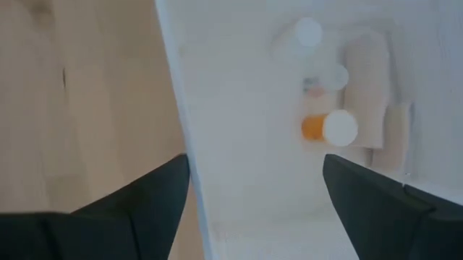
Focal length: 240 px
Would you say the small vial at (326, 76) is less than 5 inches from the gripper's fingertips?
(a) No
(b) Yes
(a) No
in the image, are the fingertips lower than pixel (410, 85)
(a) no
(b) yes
(b) yes
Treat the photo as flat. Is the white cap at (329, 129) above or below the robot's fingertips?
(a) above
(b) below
(a) above
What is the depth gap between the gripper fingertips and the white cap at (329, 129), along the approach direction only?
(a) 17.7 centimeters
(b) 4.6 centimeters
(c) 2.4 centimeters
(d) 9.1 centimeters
(a) 17.7 centimeters
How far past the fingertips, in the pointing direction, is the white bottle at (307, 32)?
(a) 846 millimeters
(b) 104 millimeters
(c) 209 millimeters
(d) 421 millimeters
(c) 209 millimeters
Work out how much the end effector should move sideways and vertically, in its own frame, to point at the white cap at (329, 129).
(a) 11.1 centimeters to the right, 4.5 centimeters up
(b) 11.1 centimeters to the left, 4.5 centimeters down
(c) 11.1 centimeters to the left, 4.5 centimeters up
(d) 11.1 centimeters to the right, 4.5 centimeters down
(d) 11.1 centimeters to the right, 4.5 centimeters down
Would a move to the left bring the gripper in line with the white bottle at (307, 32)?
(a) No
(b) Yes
(a) No
